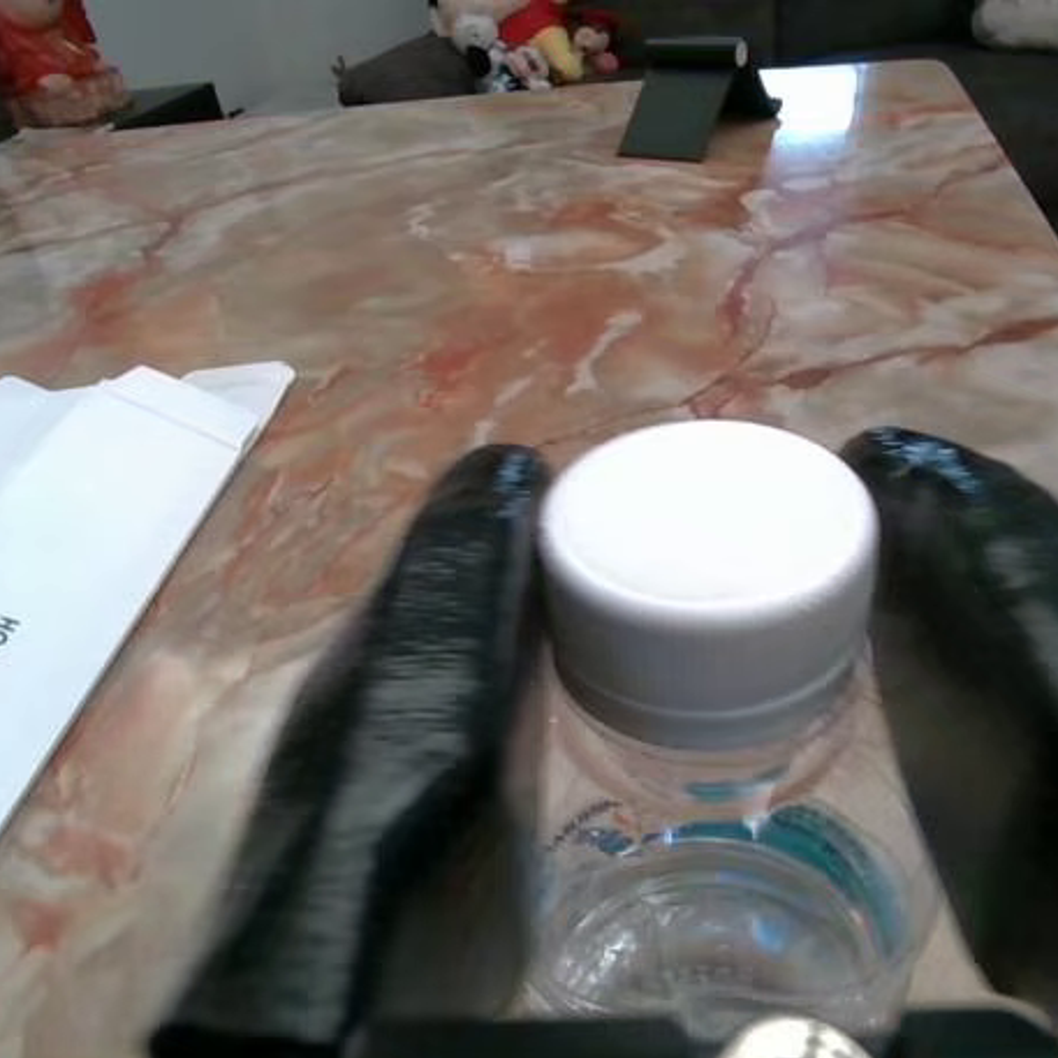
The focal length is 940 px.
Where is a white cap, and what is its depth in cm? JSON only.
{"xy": [709, 545], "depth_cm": 7.5}
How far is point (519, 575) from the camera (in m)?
0.07
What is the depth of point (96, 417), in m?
0.34
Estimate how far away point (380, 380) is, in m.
0.39
